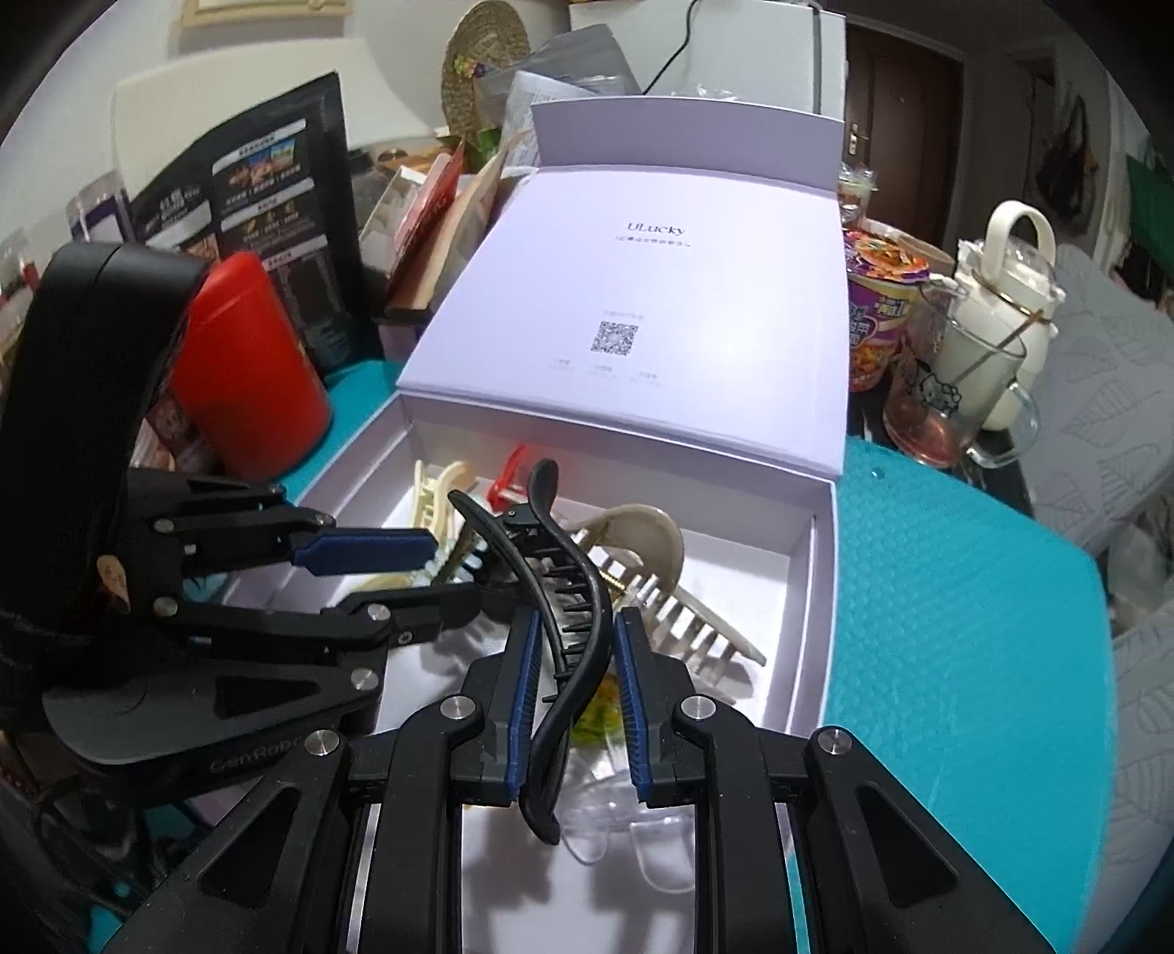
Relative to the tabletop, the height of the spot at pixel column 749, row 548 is 0.0 cm.
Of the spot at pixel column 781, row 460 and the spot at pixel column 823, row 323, the spot at pixel column 781, row 460 is lower.
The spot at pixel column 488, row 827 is 0.0 cm above the tabletop.
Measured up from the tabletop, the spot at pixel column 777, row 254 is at 9.3 cm.
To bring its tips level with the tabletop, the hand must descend 5.7 cm.
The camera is 18.2 cm above the tabletop.
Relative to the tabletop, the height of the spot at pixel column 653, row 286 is 7.7 cm.
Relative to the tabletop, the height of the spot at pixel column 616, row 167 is 11.7 cm.
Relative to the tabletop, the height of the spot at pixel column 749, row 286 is 8.2 cm.
